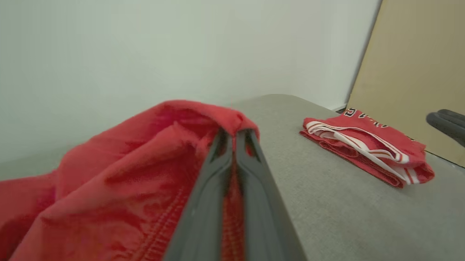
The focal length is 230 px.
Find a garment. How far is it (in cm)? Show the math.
Location: (364, 141)
Edges: (325, 120), (432, 178)
Apparent size = √((432 - 325)² + (178 - 120)²) = 122 px
Actual size ≈ 18.3 cm
Depth = focal length × actual size / apparent size = 230 × 18.3 / 122 = 34.5 cm
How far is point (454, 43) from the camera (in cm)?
76.3
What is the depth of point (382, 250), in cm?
22.1
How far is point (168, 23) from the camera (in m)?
0.463
